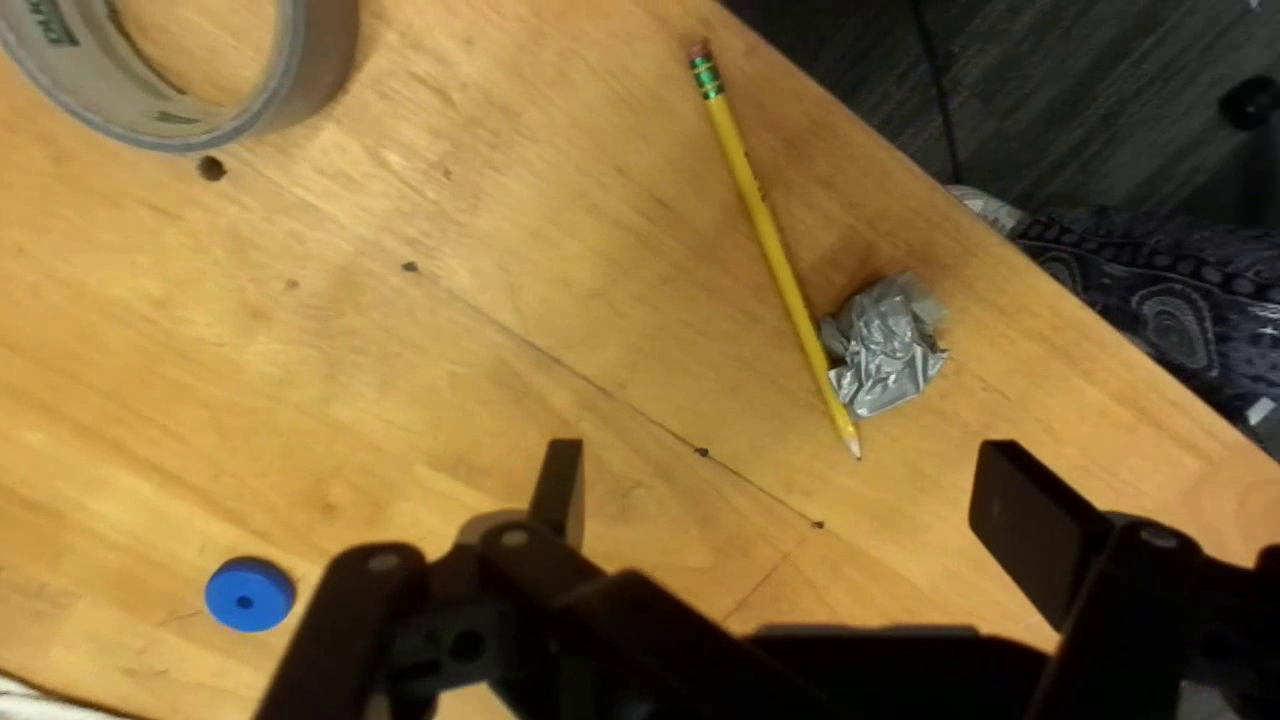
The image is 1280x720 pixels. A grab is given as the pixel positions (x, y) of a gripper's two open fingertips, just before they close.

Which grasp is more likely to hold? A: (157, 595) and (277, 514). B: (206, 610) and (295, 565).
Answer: B

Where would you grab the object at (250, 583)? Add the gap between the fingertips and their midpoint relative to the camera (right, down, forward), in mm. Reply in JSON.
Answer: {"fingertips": [[193, 561], [311, 619]], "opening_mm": 59, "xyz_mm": [-184, 107, 347]}

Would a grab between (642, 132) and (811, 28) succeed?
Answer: No

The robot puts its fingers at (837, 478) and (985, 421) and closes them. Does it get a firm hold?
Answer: No

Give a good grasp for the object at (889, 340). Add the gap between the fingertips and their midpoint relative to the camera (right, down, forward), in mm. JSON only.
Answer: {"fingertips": [[775, 322], [982, 299]], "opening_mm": 82, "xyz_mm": [93, -21, 290]}

